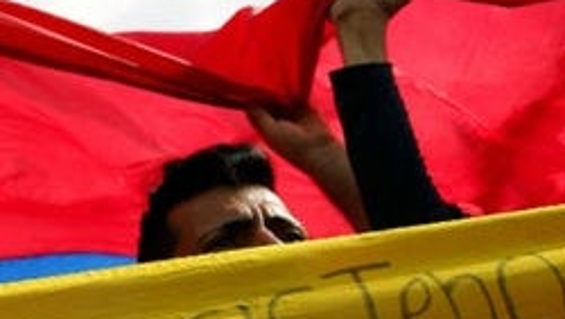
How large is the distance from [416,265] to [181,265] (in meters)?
0.40

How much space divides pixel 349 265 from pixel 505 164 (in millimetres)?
1623

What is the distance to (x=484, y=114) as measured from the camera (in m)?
3.71

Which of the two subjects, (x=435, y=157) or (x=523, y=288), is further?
(x=435, y=157)

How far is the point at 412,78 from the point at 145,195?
0.82 meters

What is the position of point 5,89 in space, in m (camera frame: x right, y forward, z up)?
(-0.77, 3.57, 0.20)

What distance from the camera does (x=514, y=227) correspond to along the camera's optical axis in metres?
2.26

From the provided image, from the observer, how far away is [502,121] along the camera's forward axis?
371cm

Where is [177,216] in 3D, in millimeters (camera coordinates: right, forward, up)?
(-231, 2848, -124)

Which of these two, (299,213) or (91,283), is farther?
(299,213)

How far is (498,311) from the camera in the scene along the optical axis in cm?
217

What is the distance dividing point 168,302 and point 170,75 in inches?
39.7

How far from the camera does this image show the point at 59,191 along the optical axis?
3727 millimetres

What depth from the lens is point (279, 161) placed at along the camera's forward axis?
3.90 m

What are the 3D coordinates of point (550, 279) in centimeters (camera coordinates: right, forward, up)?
(45, 221, -20)

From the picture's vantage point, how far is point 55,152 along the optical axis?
3656mm

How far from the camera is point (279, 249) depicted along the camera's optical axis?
84.4 inches

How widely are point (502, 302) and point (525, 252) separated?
109 millimetres

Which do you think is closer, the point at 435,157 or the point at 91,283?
the point at 91,283

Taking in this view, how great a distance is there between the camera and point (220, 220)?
2735 mm

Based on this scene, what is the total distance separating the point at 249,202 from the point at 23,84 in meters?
1.09
